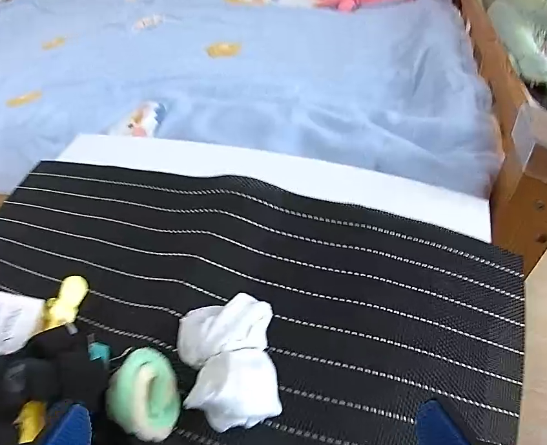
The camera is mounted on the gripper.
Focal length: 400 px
- front-most of point 436,180, point 350,42: Point 436,180
- point 485,300 z-depth: 0.220 metres
- point 279,318 depth estimate: 0.219 metres
- more remote of point 483,30 and point 285,381: Point 483,30
- distance point 483,30 to point 349,313: 0.597 metres
- distance point 279,318 to point 485,300: 0.131 metres
